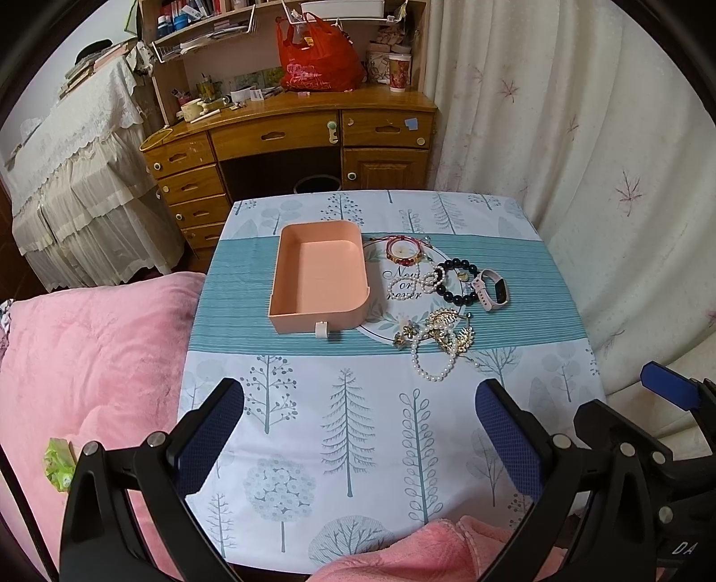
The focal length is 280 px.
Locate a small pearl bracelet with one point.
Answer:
[412, 283]

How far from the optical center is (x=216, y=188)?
3.258 ft

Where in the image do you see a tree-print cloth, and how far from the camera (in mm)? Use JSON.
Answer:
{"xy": [349, 425], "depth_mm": 311}

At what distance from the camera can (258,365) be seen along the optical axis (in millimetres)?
353

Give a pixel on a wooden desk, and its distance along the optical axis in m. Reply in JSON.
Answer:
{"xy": [291, 134], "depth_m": 0.845}

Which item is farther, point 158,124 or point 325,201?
point 158,124

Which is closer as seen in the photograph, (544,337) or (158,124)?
(544,337)

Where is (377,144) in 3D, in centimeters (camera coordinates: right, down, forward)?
(7.6, -59.2, 90.2)

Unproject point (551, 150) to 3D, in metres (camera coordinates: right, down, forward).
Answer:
(0.397, -0.314, 0.392)

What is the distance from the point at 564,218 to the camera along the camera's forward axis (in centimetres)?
41.1

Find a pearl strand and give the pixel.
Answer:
(432, 363)

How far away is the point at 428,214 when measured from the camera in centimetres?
51.6

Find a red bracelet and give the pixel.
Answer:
[404, 251]

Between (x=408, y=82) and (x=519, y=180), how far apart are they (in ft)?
2.290

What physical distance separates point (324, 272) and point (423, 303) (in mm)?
161

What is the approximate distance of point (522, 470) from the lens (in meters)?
0.065

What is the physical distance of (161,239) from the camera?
1.099 m

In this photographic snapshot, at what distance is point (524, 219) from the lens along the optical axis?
0.524 m

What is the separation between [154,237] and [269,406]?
122.2cm

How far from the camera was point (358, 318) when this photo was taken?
367 mm

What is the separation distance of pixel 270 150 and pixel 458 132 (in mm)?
676

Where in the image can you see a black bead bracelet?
(461, 282)

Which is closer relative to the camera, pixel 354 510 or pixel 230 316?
pixel 354 510
